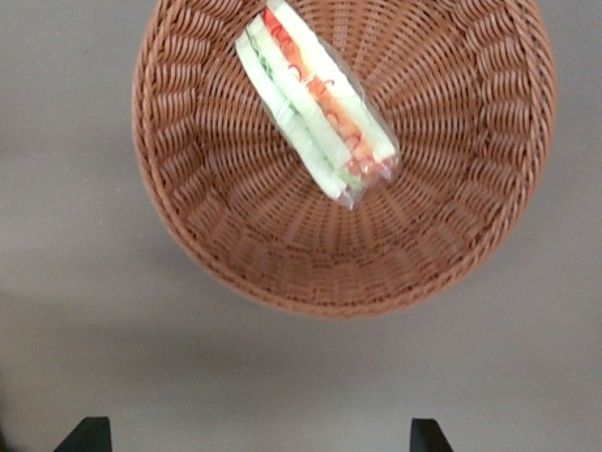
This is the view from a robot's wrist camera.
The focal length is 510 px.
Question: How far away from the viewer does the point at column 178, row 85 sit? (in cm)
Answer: Looking through the camera, the point at column 178, row 85 is about 37.3 centimetres away.

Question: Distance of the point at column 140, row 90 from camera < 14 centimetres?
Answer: No.

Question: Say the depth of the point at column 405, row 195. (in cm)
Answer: Looking through the camera, the point at column 405, row 195 is about 42.1 centimetres away.

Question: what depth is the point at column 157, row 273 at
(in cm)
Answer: Along the camera's viewing axis, the point at column 157, row 273 is 46.4 centimetres out.

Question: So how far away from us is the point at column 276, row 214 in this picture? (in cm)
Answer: The distance from the camera to the point at column 276, row 214 is 42.7 centimetres.

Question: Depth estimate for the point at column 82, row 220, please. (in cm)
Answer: From the viewpoint of this photo, the point at column 82, row 220 is 44.7 centimetres away.

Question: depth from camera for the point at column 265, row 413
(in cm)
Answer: The point at column 265, row 413 lies at roughly 51.9 centimetres from the camera.

